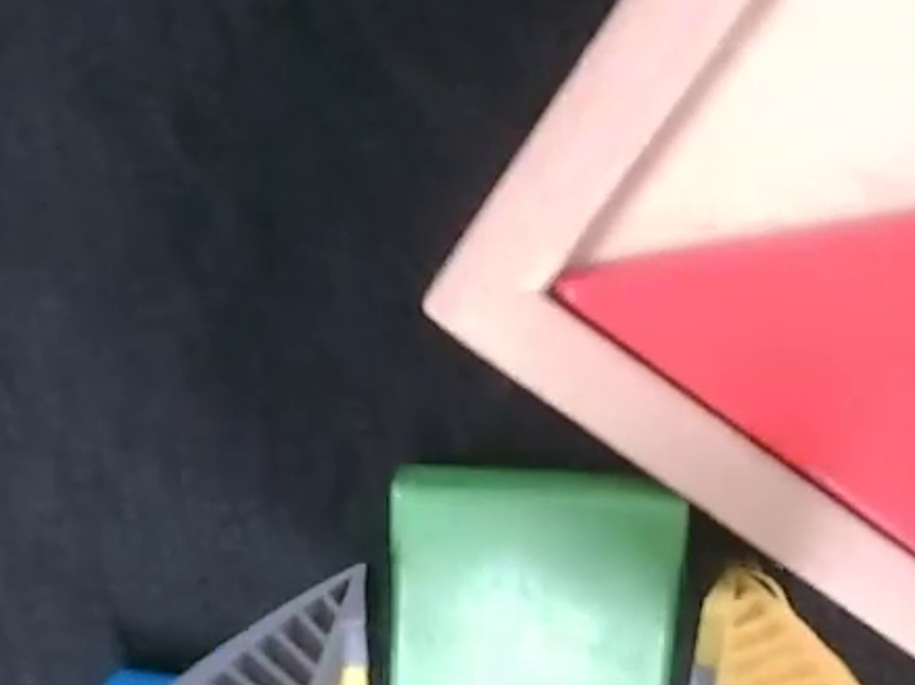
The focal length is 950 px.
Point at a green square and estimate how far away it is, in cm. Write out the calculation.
Position in the image: (535, 577)
Edge pixels: (393, 599), (673, 615)
Size in the image = sqrt((673 - 393)^2 + (615 - 599)^2) = 280 px
Actual size: about 3.3 cm
Distance = focal length * actual size / size in the image = 950 * 3.3 / 280 = 11.2 cm
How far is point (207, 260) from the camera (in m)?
0.109
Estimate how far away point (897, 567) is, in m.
0.109
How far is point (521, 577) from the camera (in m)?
0.111
